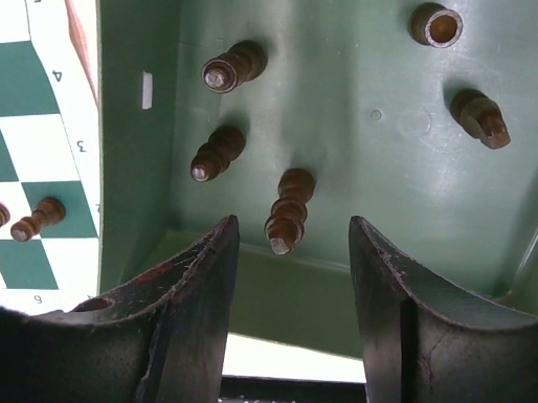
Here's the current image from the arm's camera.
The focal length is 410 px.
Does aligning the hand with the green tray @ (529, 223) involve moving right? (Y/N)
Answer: Y
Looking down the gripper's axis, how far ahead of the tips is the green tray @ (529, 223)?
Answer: 2.9 cm
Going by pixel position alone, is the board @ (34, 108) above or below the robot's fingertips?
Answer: above
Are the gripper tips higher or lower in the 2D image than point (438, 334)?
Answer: higher
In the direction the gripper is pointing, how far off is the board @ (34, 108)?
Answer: 7.7 cm
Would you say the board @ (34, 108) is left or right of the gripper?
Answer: left
